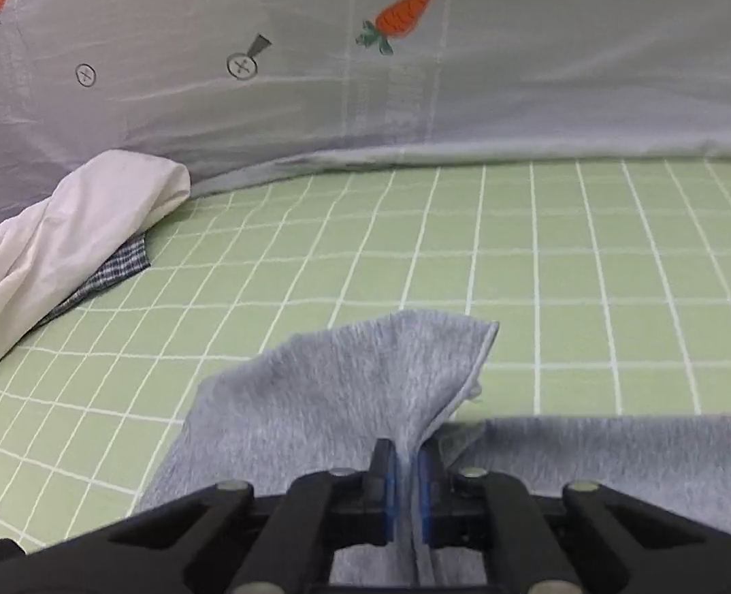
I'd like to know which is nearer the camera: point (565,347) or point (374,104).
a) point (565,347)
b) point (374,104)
a
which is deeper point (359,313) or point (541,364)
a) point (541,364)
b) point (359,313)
b
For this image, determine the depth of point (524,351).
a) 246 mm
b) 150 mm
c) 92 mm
a
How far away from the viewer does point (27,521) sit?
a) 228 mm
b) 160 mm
a
